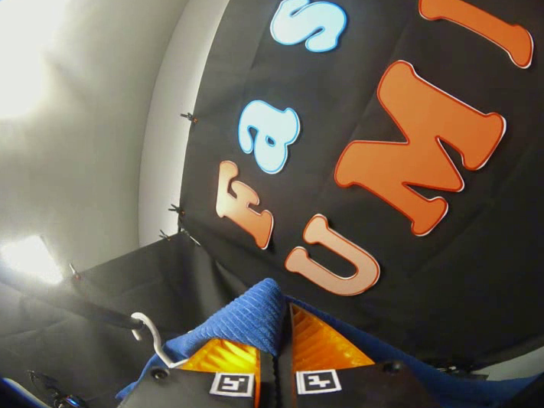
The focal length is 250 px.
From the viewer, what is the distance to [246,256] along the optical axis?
1.058 m

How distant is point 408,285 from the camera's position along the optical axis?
0.657 m

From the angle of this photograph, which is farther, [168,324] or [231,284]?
[231,284]

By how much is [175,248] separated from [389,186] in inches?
41.38

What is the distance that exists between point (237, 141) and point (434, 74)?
2.185ft

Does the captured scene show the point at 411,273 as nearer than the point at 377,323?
Yes

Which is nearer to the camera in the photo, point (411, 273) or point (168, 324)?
point (411, 273)

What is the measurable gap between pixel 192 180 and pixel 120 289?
0.652 meters

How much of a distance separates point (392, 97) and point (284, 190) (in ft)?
1.498

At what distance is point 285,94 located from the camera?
65.6 cm

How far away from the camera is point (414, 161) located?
0.521 m

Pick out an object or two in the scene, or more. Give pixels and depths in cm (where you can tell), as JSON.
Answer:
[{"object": "hanger hook", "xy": [157, 347]}, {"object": "blue garment", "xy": [249, 314], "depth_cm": 11.1}, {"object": "rail", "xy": [8, 276]}]

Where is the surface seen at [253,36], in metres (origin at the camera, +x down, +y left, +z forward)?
(-0.638, 0.062, 0.644)

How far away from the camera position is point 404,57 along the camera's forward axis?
16.79 inches

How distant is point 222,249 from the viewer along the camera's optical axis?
1.154 m

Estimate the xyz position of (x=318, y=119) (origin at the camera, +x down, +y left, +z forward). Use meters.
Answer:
(-0.263, -0.128, 0.627)

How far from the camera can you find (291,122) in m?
0.680

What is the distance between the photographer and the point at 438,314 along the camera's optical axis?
0.628 m
